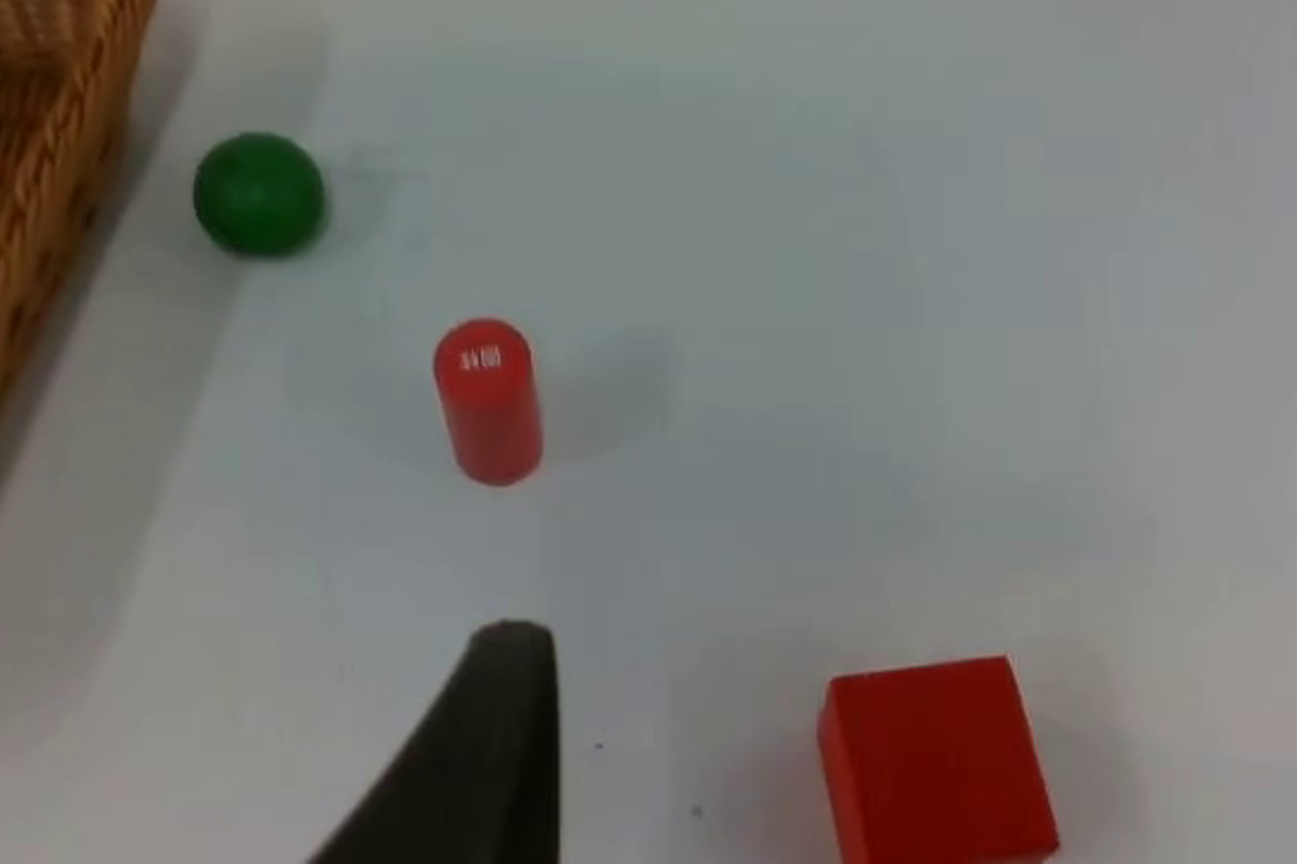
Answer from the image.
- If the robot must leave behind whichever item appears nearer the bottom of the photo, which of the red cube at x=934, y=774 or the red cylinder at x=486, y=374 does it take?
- The red cylinder.
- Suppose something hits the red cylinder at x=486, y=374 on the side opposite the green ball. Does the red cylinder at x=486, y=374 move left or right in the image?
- Left.
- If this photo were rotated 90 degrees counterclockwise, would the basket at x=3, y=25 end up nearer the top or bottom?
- Bottom.
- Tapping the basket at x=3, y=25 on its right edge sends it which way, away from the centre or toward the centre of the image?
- Away from the centre.
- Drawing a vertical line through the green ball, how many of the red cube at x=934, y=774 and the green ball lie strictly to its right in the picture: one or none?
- One.
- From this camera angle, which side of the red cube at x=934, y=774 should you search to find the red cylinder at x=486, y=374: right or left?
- Left.
